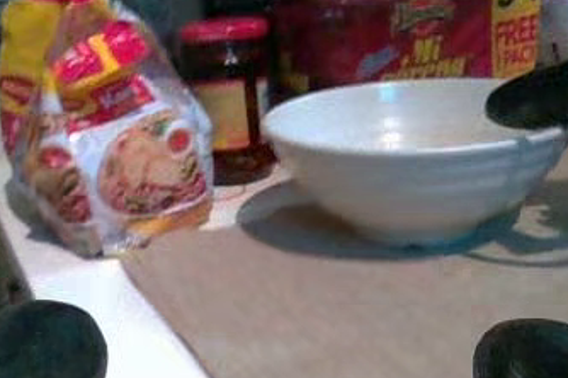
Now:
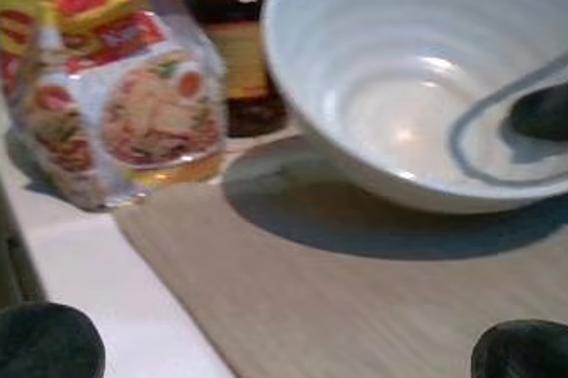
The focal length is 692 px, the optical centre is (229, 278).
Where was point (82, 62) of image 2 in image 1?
[80, 123]
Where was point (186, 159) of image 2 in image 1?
[176, 208]
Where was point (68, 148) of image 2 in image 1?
[68, 202]
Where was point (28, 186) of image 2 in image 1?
[30, 235]
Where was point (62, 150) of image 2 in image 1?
[62, 203]
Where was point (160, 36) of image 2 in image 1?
[151, 97]
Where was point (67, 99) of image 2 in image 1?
[67, 158]
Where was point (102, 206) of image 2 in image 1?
[100, 254]
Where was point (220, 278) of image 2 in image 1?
[210, 318]
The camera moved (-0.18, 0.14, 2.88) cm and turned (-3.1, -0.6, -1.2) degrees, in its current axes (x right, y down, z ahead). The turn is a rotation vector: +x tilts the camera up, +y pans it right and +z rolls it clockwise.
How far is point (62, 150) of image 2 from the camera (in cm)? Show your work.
Match in image 1: (62, 203)
Lens distortion: small
With the camera's turn undone = (62, 203) rotated by (3.1, 0.6, 1.2) degrees = (70, 162)
Disparity in y = 162 - 150 = 12 px
Pixels from centre = 162 - 278 = -116 px
Depth = (focal length · move down - pixels from centre · move ahead) / disparity = (692 · 0.14 - (-116) · 2.88) / 12 = (96.88 - (-334.08)) / 12 = 430.96 / 12 = 35.9 cm
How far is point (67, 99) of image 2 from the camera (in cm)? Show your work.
Match in image 1: (67, 158)
Lens distortion: small
With the camera's turn undone = (67, 158) rotated by (3.1, 0.6, 1.2) degrees = (76, 116)
Disparity in y = 116 - 99 = 17 px
Pixels from centre = 116 - 278 = -162 px
Depth = (focal length · move down - pixels from centre · move ahead) / disparity = (692 · 0.14 - (-162) · 2.88) / 17 = (96.88 - (-466.56)) / 17 = 563.44 / 17 = 33.1 cm
